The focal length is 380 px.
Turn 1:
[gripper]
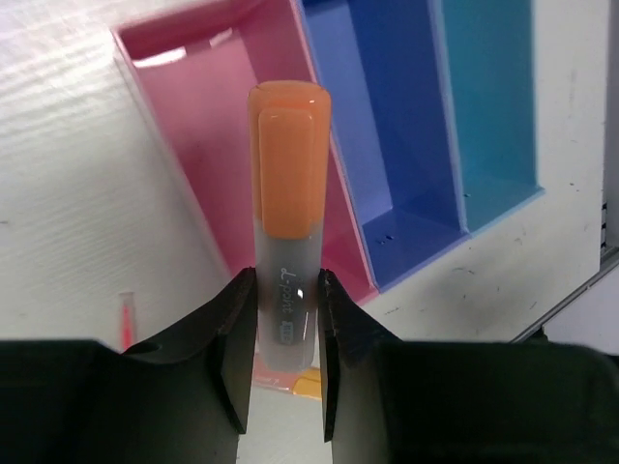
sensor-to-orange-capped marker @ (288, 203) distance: 113 mm
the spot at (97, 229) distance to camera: 214 mm
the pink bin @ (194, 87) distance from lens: 211 mm
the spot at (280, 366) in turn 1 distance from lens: 148 mm
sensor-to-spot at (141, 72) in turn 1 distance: 198 mm
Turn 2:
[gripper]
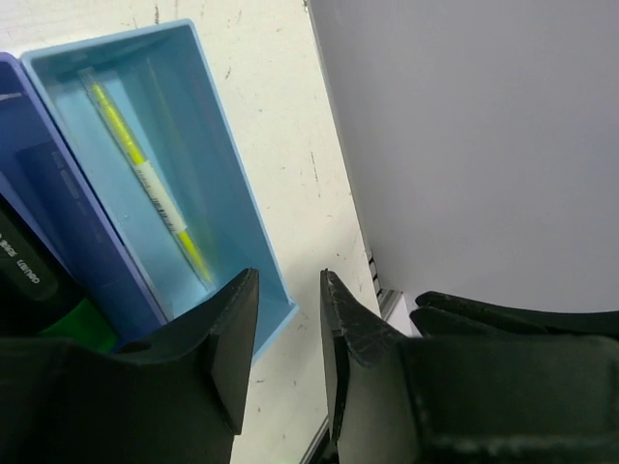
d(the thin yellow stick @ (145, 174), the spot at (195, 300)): 91 mm
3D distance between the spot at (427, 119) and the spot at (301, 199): 169 mm
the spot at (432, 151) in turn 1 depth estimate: 235 mm
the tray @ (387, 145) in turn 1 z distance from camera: 272 mm
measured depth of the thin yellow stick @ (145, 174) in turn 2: 223 mm
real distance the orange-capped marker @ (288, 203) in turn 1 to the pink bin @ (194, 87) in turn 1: 135 mm
